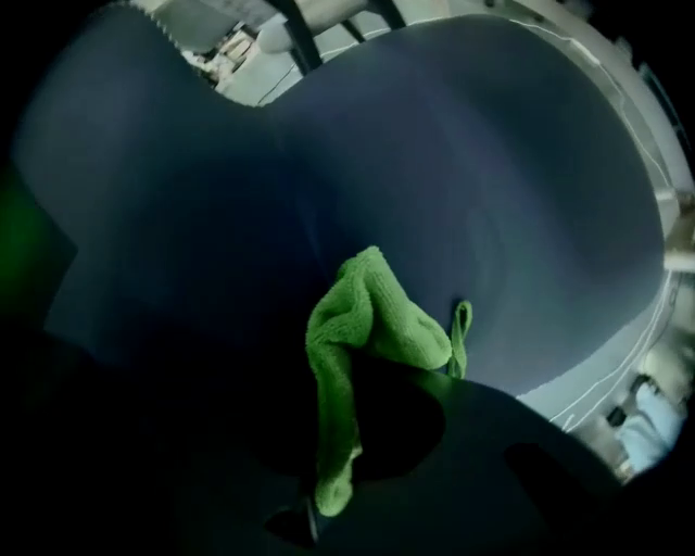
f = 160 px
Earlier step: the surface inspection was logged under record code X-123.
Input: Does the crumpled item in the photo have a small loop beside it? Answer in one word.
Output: Yes
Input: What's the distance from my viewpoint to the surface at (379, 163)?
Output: about 10.0 cm
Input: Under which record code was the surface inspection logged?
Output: The surface inspection was logged under record code X-123.
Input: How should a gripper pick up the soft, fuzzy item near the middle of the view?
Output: Pinch a raised fold of it gently and lift it slowly.
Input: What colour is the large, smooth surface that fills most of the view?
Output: Dark blue
